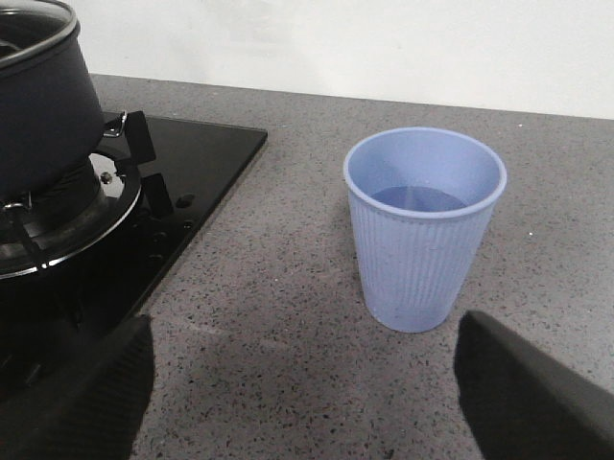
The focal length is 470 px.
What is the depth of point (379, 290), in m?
0.273
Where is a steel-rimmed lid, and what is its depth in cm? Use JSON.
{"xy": [33, 24], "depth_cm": 35.8}
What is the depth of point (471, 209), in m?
0.215
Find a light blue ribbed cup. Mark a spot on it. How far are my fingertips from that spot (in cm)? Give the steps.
Where the fingertips would meet: pixel (313, 347), depth ≈ 11.7 cm
Light blue ribbed cup: pixel (418, 234), depth ≈ 22.3 cm
Ahead = object depth - fingertip depth = 22.3 - 11.7 = 10.6 cm
Right of the fingertips ≈ 5.1 cm
Down from the fingertips ≈ -2.5 cm
Distance = sqrt(ahead^2 + right^2 + down^2) = sqrt(10.6^2 + 5.1^2 + (-2.5)^2) = 12.0 cm
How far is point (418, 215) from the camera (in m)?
0.215
